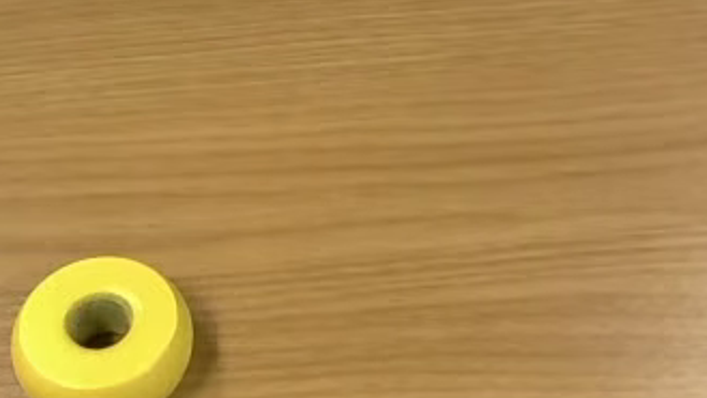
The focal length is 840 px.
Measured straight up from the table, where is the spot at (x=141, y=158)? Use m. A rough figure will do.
0.00 m
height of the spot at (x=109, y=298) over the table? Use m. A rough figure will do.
0.02 m
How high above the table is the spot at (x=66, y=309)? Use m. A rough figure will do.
0.02 m
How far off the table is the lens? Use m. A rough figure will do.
0.21 m
